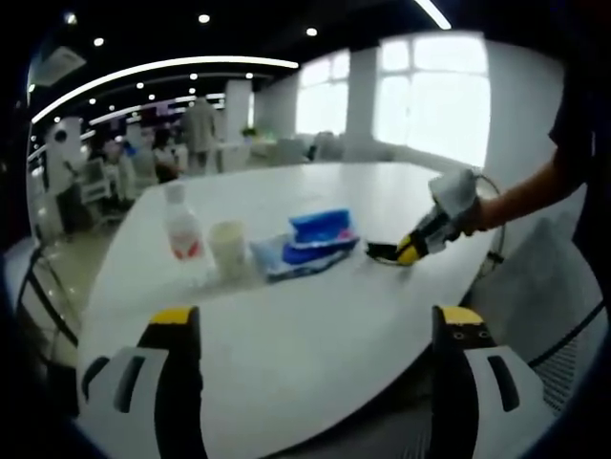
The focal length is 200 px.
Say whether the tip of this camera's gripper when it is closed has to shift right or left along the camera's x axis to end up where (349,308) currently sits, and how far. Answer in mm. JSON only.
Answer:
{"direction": "right", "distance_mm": 57}

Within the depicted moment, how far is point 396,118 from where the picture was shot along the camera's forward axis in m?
2.450

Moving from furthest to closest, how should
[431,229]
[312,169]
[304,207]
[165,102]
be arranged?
[165,102], [312,169], [304,207], [431,229]

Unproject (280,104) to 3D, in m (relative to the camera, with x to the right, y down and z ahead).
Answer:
(-0.925, -3.320, 4.871)

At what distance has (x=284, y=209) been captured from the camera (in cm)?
61.2

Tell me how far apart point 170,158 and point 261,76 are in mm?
4272

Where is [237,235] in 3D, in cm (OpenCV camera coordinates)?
(-12.2, 1.7, 30.9)

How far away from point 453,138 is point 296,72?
4.106 m

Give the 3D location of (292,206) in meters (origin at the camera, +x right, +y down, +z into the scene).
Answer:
(-0.067, -0.060, 0.641)

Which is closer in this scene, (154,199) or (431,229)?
(431,229)

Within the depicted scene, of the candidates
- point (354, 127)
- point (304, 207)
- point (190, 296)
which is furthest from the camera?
point (354, 127)

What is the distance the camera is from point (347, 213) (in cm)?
42.7

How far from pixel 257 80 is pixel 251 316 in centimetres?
710.6

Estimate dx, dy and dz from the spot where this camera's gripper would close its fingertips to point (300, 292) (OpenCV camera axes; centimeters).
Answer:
(-1.9, 5.7, 18.8)

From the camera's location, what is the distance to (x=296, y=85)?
4159mm

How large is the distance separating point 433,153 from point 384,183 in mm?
1758

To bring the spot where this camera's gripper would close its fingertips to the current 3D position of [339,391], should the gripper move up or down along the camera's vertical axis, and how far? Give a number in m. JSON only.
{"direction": "down", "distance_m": 0.132}

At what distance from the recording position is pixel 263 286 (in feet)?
1.042

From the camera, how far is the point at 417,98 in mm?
2071

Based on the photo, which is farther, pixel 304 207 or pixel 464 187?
pixel 304 207

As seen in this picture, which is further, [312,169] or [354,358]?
[312,169]

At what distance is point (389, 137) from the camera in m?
2.658

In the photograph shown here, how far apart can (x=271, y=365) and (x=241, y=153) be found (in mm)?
3311

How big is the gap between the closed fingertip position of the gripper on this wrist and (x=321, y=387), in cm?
13.7

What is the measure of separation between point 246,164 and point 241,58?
2487mm

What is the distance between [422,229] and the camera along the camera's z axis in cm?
32.4

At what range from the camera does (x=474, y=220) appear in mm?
256
